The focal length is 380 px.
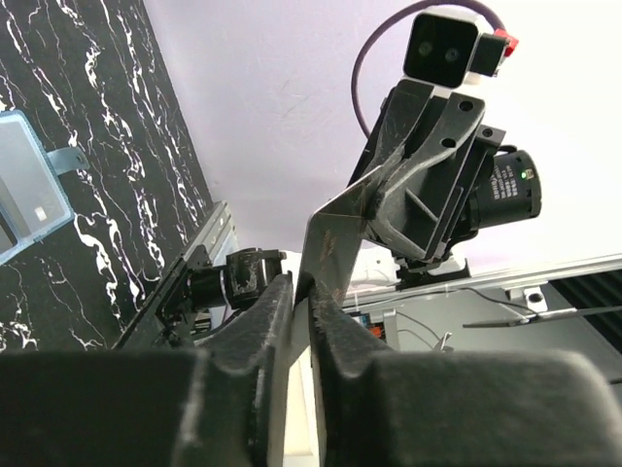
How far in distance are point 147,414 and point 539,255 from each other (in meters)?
0.966

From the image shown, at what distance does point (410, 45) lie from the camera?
0.255 meters

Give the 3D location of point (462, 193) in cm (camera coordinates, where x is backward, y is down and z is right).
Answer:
(-23.2, -2.6, 9.7)

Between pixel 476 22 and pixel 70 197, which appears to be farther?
pixel 70 197

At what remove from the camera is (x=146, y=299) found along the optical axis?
1.537ft

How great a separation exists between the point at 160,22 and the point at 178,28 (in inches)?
1.23

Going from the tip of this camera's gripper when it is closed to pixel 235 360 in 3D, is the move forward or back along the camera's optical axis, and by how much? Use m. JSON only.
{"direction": "back", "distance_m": 0.077}

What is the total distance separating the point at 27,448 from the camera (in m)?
0.029

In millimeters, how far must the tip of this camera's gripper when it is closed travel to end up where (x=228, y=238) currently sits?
683

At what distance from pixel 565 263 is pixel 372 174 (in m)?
0.862

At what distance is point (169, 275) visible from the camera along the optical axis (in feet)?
1.762

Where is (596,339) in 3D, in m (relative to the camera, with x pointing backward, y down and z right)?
(-2.695, 0.737, 2.093)

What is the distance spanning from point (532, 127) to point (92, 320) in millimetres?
785

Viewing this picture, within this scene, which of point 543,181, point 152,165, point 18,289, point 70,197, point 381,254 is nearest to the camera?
point 18,289

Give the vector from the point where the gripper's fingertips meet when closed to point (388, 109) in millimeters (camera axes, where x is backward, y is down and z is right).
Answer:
(-77, -94, 52)

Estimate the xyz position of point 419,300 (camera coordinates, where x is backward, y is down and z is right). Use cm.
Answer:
(-79.5, 13.4, 24.1)

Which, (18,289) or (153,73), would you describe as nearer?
(18,289)

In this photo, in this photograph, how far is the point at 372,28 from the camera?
66.8 cm

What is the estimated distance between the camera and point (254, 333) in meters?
0.090

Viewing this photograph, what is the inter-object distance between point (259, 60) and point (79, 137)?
39.7 centimetres

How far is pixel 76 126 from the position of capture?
0.399m

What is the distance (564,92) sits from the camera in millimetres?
686

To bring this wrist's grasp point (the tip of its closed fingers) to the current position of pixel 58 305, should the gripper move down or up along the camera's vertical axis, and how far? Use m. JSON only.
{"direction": "down", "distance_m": 0.042}

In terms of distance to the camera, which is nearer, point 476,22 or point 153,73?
point 476,22

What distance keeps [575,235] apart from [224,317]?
75.7 centimetres

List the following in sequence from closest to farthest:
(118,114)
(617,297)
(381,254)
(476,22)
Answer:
(476,22)
(118,114)
(381,254)
(617,297)

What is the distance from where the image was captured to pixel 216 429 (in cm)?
4.7
